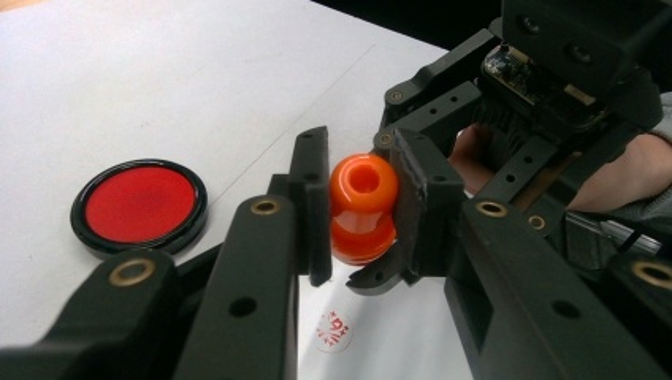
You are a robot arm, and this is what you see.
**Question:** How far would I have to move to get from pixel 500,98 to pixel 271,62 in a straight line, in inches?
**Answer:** 10 inches.

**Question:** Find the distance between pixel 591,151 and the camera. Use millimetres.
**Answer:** 118 millimetres.

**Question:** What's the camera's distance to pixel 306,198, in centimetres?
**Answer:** 8 centimetres.

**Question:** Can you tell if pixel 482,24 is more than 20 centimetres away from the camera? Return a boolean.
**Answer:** True

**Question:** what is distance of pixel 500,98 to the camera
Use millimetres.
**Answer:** 140 millimetres.

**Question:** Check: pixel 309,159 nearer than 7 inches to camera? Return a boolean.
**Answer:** True

